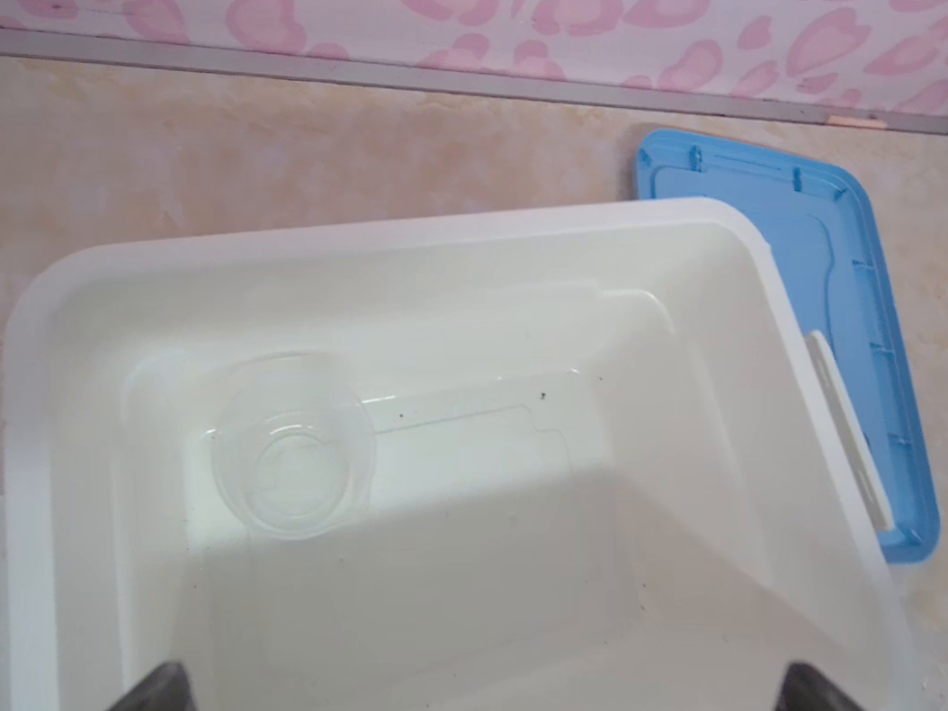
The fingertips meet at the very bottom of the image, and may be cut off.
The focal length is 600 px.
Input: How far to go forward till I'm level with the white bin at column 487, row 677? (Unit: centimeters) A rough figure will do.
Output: 18 centimetres.
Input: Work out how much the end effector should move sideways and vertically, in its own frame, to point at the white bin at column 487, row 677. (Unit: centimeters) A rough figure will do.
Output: Right: 1 centimetre / down: 24 centimetres.
